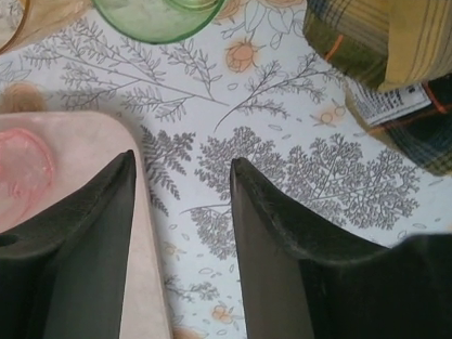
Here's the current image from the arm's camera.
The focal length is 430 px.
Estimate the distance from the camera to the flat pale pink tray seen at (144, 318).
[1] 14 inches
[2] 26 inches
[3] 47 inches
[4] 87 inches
1
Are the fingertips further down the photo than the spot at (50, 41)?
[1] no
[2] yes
2
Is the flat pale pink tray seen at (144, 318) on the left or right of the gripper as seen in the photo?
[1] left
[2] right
1
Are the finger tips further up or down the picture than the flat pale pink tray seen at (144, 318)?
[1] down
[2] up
2
